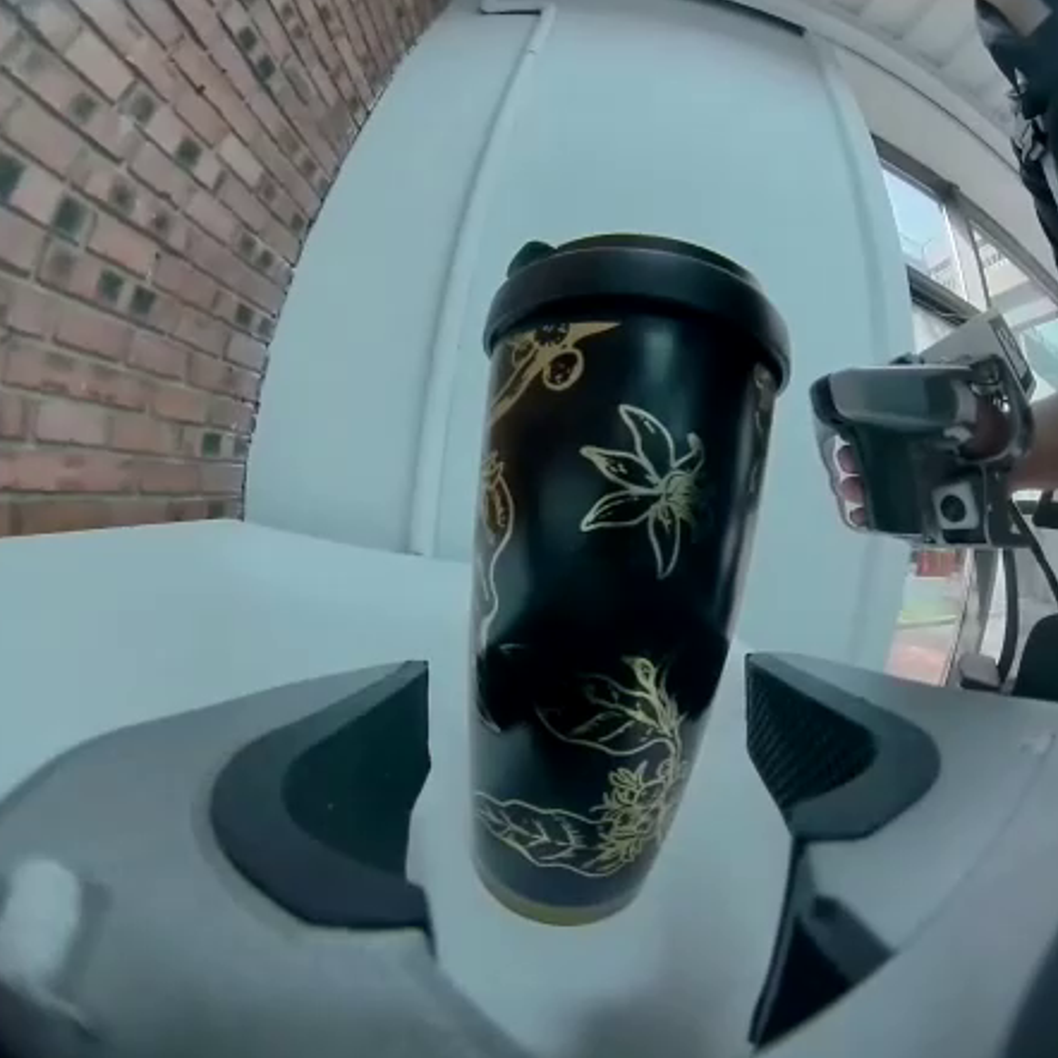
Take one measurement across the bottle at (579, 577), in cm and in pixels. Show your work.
Real size: about 6.0 cm
Endpoints: (475, 573), (739, 585)
Size in pixels = sqrt((739 - 475)^2 + (585 - 573)^2) = 264 px
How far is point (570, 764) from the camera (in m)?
0.07
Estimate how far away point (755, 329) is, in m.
0.07
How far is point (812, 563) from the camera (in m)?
0.62
